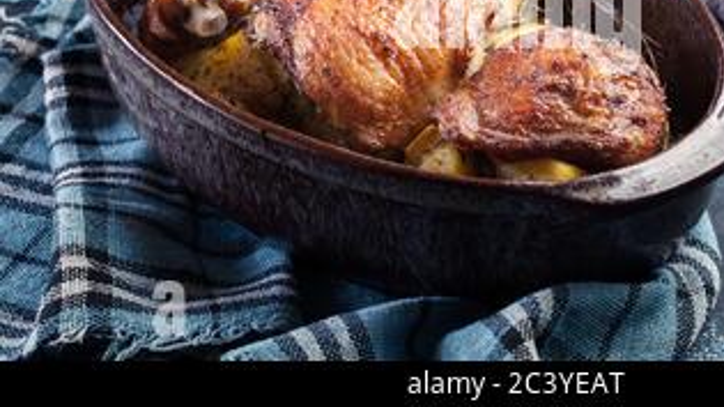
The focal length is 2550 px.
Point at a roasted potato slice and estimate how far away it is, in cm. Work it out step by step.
Pixel: (240, 77)
Endpoints: (189, 54), (290, 100)
Span in pixels = sqrt((290 - 189)^2 + (100 - 54)^2) = 111 px
Physical span: about 3.5 cm
Distance from the camera = focal length * physical span / span in pixels = 2550 * 3.5 / 111 = 80.4 cm
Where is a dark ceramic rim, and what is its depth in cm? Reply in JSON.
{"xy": [596, 192], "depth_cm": 74.3}
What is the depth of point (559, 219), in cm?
74.8
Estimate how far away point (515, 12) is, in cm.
82.6
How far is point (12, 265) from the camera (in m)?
0.835
